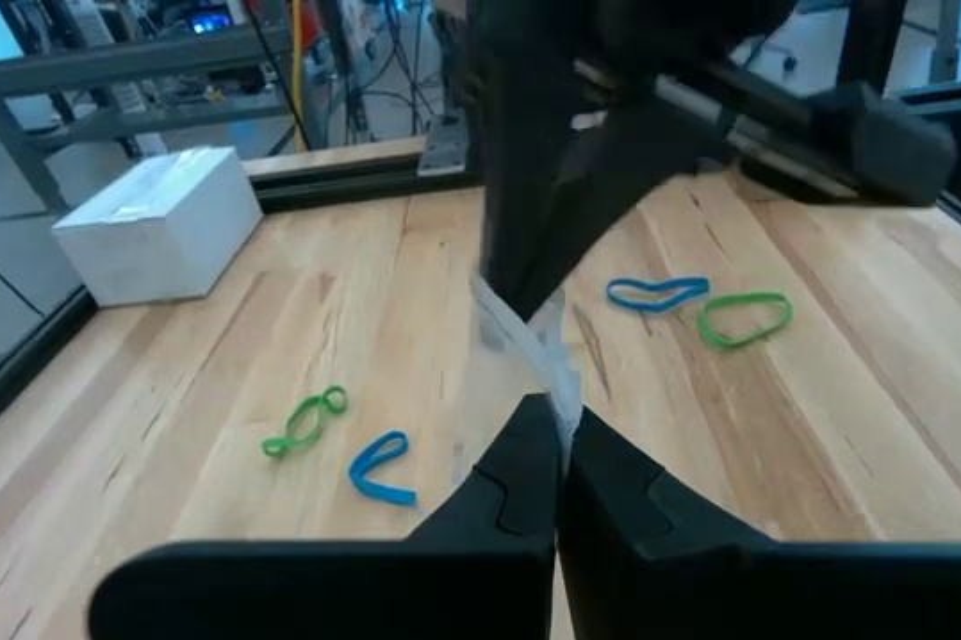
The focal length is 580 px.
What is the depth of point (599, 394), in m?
0.35
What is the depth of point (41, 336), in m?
0.46
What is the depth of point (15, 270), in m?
2.36
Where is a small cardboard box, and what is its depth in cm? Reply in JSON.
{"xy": [150, 239], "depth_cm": 47.1}
